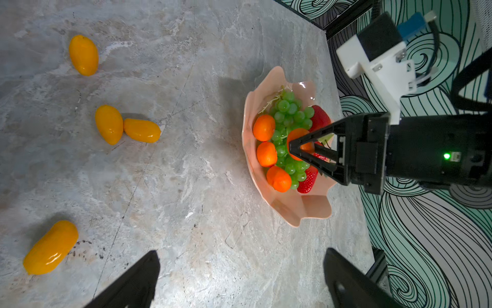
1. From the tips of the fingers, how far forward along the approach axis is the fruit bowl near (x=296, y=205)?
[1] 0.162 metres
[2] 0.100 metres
[1] 0.162 metres
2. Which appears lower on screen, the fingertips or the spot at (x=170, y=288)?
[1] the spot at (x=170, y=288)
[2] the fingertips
[1] the spot at (x=170, y=288)
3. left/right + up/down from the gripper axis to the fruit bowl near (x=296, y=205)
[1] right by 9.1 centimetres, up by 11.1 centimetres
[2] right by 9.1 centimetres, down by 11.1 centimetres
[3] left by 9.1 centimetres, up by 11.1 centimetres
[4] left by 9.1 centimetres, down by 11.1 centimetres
[2] right by 9.1 centimetres, down by 11.1 centimetres
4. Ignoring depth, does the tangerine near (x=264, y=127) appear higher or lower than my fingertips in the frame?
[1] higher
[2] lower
[1] higher
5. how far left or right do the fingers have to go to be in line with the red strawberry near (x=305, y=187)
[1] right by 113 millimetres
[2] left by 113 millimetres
[1] right by 113 millimetres
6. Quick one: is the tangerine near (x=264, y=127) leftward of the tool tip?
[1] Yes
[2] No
[2] No
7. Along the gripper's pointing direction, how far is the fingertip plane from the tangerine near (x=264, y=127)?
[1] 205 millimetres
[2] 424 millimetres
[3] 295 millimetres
[1] 205 millimetres
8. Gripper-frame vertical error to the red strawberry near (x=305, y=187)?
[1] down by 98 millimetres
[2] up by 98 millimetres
[1] down by 98 millimetres
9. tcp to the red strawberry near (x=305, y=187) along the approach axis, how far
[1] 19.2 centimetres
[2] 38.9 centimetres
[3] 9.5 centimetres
[1] 19.2 centimetres
